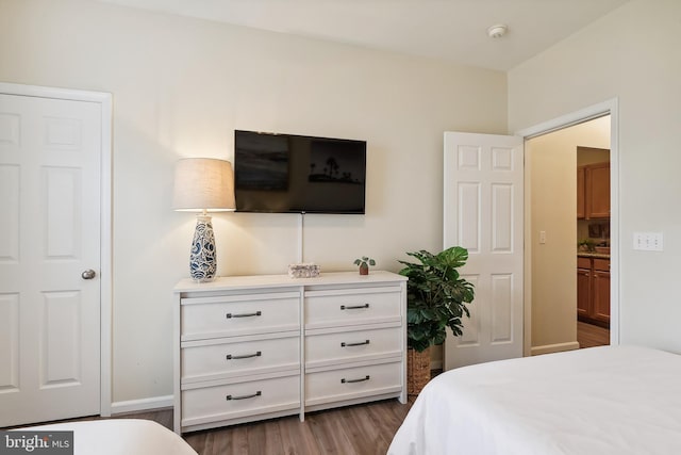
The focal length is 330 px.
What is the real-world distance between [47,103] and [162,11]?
3.20 feet

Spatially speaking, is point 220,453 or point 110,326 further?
point 110,326

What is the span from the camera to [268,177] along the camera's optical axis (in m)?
2.43

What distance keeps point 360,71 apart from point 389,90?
296 millimetres

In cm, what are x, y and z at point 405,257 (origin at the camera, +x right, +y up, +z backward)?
(57, -26, -288)

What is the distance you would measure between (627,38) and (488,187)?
1290 millimetres

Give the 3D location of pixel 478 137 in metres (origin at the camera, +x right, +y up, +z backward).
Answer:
(1.21, 0.79, -2.93)

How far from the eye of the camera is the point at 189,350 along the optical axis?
198cm

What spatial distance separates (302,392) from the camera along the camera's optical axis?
2178 millimetres

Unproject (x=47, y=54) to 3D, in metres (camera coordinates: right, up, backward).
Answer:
(-1.88, 1.10, -2.13)

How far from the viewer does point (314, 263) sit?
8.41ft

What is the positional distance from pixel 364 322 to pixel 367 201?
0.99m

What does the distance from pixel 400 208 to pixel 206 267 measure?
162cm

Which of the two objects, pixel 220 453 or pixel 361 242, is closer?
pixel 220 453

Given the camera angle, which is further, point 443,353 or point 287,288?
point 443,353

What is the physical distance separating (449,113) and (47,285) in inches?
131

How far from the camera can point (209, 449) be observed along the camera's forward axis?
6.28 feet

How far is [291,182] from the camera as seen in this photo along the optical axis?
8.16 feet

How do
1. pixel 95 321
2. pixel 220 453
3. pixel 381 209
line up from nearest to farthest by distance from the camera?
1. pixel 220 453
2. pixel 95 321
3. pixel 381 209

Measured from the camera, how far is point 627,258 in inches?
84.5

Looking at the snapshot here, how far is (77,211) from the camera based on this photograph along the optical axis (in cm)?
219

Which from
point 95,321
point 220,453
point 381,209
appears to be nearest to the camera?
point 220,453

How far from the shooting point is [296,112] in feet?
8.54
